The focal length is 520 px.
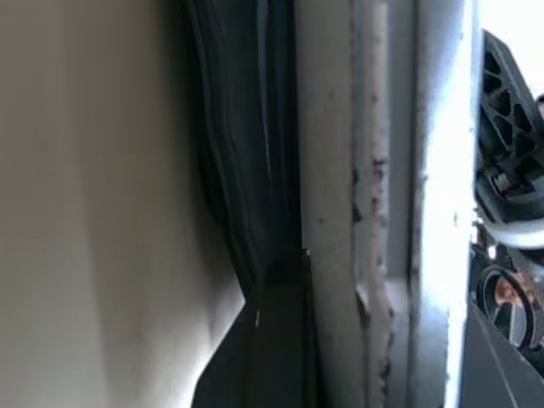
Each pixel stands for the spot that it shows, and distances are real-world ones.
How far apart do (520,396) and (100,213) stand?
2.65 inches

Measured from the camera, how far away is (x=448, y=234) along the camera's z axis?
0.054 meters

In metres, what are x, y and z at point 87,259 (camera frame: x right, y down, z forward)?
(-0.030, 0.009, 0.085)

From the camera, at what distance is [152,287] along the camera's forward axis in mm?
98

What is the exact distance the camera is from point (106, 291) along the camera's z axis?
8.9cm

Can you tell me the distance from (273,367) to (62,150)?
45mm

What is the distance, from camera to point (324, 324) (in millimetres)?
62

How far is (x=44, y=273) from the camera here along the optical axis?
0.078 meters

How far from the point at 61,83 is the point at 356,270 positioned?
5.2 centimetres

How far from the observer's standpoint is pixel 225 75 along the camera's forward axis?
0.087 metres

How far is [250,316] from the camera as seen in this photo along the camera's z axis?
73mm

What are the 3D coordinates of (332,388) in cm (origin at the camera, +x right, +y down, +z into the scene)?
(0.7, 2.2, 6.2)

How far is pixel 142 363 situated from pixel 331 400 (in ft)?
0.160

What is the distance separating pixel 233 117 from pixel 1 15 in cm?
3.6

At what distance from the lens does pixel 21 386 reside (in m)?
0.077

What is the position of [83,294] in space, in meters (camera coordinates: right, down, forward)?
(-0.030, 0.015, 0.085)

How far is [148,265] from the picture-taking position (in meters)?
0.096
